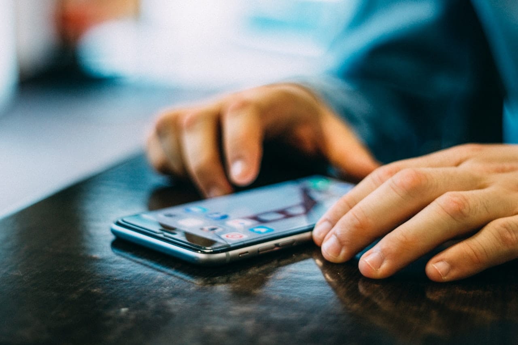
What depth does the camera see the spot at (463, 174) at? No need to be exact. 0.40 meters
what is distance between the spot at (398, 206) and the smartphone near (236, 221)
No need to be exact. 0.09 meters
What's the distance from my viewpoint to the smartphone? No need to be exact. 0.41 meters
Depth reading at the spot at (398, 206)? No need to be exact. 0.38 meters
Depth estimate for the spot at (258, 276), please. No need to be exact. 0.36 meters
